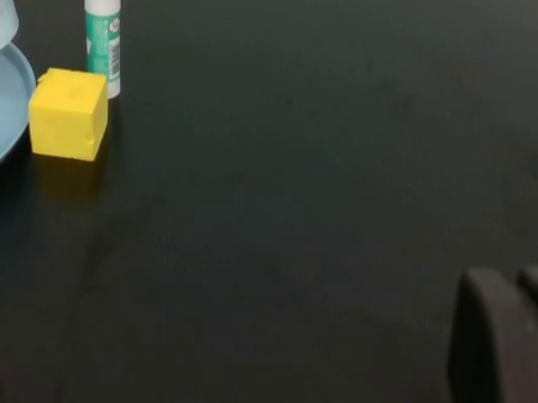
In this image, is the yellow cube @ (69, 99) narrower than 3 inches?

Yes

Camera-to-yellow cube @ (69, 99) range? (Unit: inches) Digits only.

13.5

